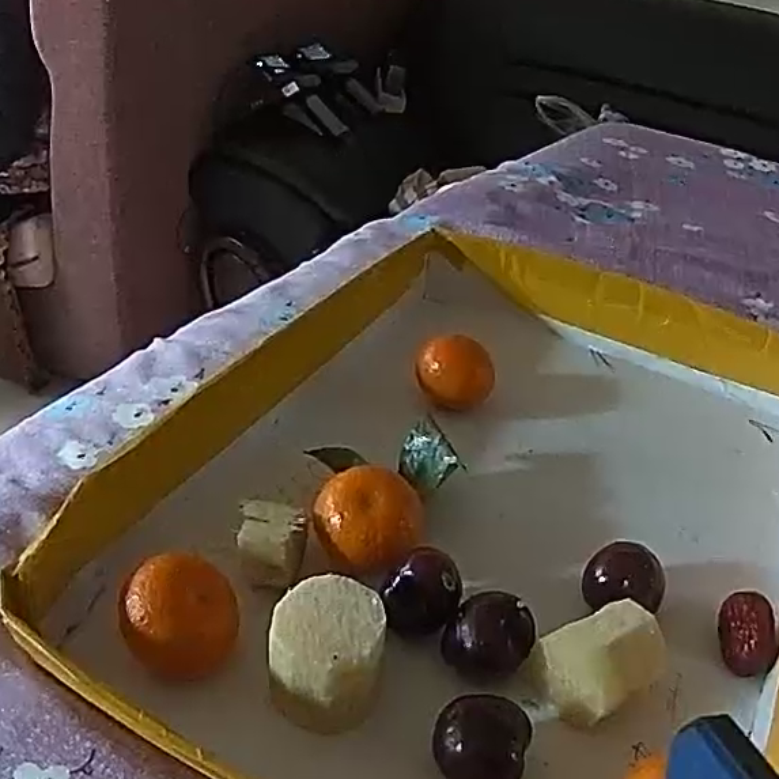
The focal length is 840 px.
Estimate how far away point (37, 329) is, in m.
1.683
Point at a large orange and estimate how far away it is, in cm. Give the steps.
Position in the image: (173, 607)
Edge pixels: (179, 552), (179, 680)
Size in the image = 680 - 552 = 128 px
True size ~ 3.8 cm
Distance = focal length * true size / size in the image = 840 * 3.8 / 128 = 24.9 cm
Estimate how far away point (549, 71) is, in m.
1.504
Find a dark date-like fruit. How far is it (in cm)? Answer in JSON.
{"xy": [483, 736], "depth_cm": 21.3}
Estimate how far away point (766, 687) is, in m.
0.243
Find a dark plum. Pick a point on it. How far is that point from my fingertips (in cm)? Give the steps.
Where the fingertips would meet: pixel (314, 694), depth ~ 13.1 cm
Dark plum: pixel (491, 638), depth ~ 24.1 cm
Forward = object depth - fingertip depth = 24.1 - 13.1 = 11.0 cm
Right of the fingertips ~ 5.2 cm
Down from the fingertips ~ 1.3 cm
Distance = sqrt(forward**2 + right**2 + down**2) = sqrt(11.0**2 + 5.2**2 + 1.3**2) = 12.2 cm
